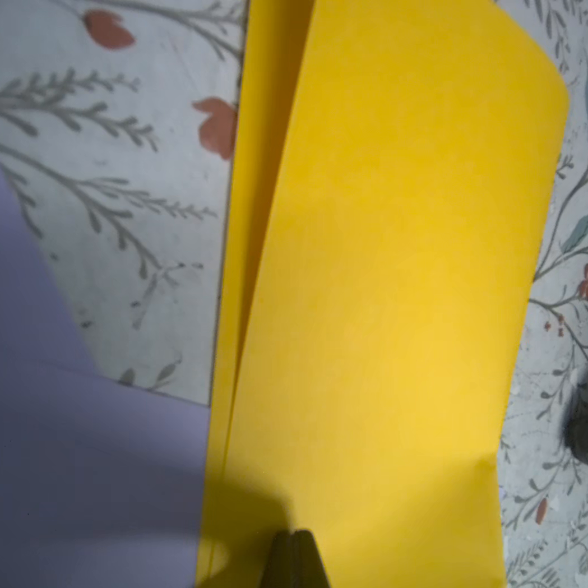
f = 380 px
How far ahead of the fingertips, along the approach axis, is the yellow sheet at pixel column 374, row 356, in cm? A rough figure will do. 3 centimeters along the approach axis.
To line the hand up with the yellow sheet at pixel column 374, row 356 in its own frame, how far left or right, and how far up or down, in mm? Go 23 millimeters right and 36 millimeters up.
